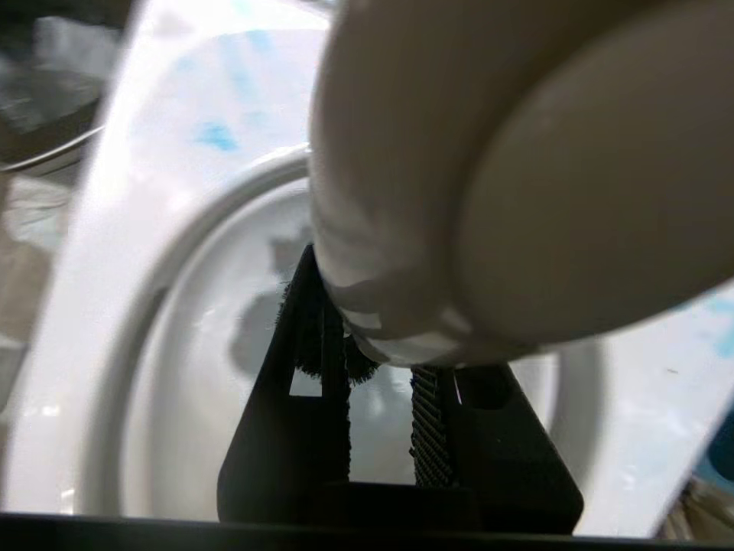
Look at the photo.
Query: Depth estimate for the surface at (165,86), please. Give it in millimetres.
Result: 251 mm
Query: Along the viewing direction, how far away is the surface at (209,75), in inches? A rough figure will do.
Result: 10 in
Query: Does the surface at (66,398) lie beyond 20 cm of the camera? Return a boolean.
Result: true
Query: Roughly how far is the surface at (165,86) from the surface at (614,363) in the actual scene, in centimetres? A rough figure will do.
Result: 29 cm
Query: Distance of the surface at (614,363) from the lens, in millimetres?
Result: 285 mm
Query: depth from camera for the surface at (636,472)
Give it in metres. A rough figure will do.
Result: 0.29 m
